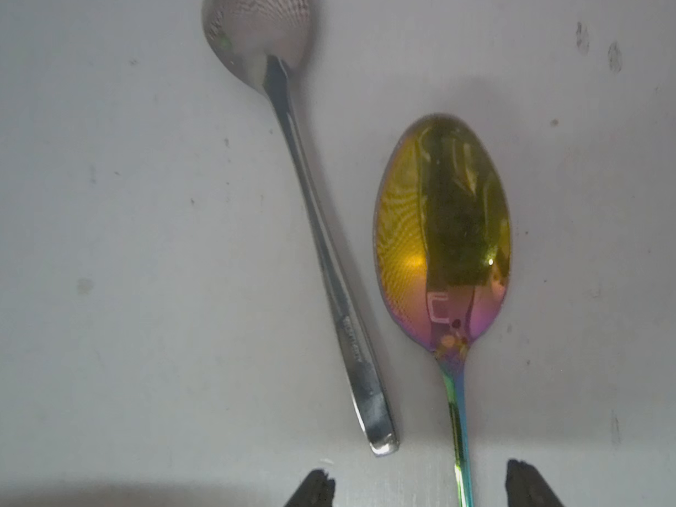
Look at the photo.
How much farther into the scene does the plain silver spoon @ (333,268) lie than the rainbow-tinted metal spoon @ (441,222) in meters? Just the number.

0.027

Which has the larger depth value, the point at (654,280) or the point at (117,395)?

point at (117,395)

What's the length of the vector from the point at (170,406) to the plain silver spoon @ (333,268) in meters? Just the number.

0.075

